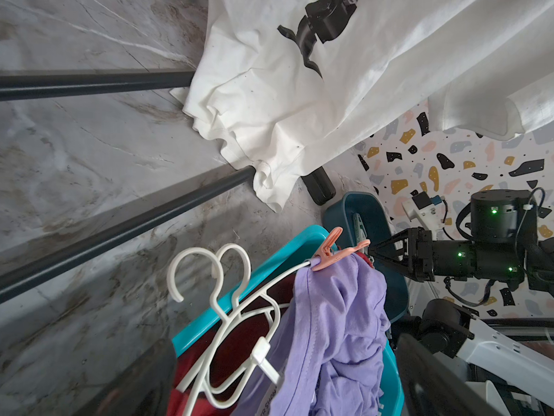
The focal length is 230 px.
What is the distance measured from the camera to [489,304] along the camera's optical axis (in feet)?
2.145

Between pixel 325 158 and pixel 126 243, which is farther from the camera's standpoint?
pixel 325 158

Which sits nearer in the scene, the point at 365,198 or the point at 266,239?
the point at 266,239

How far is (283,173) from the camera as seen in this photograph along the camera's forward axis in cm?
41.8

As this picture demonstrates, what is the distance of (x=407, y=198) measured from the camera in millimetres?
692

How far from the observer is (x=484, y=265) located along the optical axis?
1.071 feet

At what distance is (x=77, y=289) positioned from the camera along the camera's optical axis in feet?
0.747

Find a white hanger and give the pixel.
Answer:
(223, 309)

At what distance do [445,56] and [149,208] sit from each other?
37.3 centimetres

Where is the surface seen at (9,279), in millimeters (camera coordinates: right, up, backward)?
(-223, -56, -201)

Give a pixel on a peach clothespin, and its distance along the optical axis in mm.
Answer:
(328,254), 266 mm

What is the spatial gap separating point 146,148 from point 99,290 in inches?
6.59

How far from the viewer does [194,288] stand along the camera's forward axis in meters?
0.291

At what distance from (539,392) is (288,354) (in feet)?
1.498

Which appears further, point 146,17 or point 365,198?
point 365,198

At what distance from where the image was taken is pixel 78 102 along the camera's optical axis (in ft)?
0.928

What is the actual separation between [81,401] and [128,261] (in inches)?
4.64

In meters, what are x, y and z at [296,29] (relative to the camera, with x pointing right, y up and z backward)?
(0.028, 0.225, -0.323)

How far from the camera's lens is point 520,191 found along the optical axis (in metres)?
0.311
